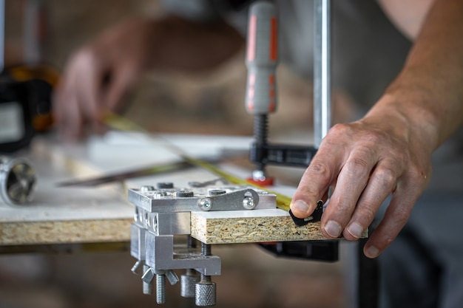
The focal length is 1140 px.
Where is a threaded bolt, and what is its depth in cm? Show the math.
Position in the image: (160, 288)
Edges: (160, 274), (160, 303)
Span in pixels = 303 - 274 = 29 px
Real span ~ 2.3 cm
Distance = focal length * real span / span in pixels = 1140 * 2.3 / 29 = 90.4 cm
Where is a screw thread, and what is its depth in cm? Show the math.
Position in the image: (260, 134)
Edges: (260, 114), (260, 170)
Span in pixels = 170 - 114 = 56 px
Real span ~ 5.3 cm
Distance = focal length * real span / span in pixels = 1140 * 5.3 / 56 = 107.9 cm
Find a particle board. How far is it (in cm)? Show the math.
Position in the image: (251, 227)
Edges: (192, 224), (367, 232)
Span in pixels = sqrt((367 - 192)**2 + (232 - 224)**2) = 175 px
Real span ~ 13.5 cm
Distance = focal length * real span / span in pixels = 1140 * 13.5 / 175 = 87.9 cm
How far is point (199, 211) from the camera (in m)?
0.895
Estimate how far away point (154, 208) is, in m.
0.880
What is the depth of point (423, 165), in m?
0.916
